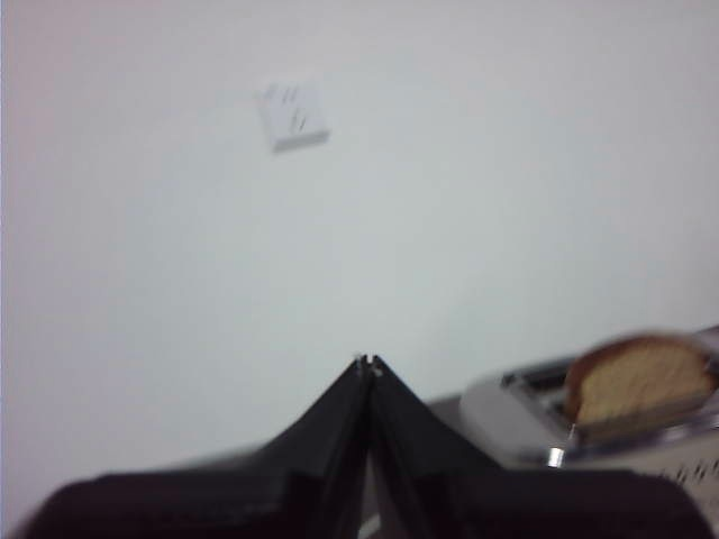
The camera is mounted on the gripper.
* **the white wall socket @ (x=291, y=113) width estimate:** 3.2 inches
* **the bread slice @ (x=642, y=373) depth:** 13.9 inches
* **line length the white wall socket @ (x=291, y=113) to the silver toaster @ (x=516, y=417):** 21.1 inches
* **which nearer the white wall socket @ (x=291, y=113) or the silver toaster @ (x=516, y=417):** The silver toaster
